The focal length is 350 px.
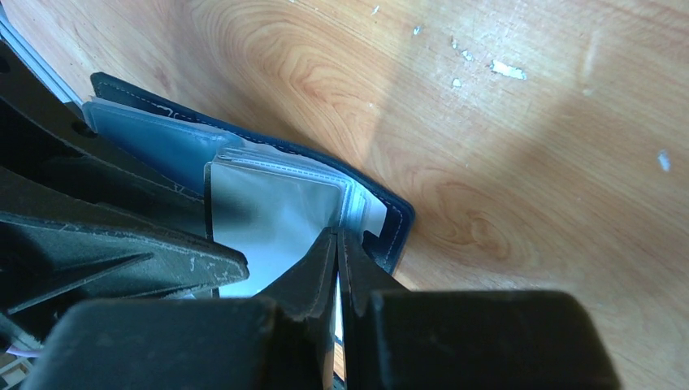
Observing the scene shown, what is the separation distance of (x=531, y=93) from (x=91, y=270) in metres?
0.150

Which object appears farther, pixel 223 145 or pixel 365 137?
pixel 223 145

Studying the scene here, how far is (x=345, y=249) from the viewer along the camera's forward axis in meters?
0.113

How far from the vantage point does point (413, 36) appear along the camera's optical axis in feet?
0.319

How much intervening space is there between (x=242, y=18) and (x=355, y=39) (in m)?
0.058

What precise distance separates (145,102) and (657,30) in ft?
0.564

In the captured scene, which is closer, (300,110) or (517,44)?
(517,44)

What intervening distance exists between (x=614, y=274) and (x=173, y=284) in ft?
0.474

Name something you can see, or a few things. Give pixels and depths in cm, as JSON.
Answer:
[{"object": "credit card", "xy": [268, 207], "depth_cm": 13.7}]

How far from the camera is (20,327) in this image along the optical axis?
123 millimetres

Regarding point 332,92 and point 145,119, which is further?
point 145,119

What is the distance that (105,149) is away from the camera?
138mm

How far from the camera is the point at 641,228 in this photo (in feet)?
0.265

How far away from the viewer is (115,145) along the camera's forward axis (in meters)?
0.154

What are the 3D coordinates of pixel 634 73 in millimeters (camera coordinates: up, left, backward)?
(24, -60, -70)

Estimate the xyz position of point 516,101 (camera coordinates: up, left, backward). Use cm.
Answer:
(2.3, -4.4, -8.7)

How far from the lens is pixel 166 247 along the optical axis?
0.405ft

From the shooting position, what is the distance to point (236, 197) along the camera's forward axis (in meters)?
0.136
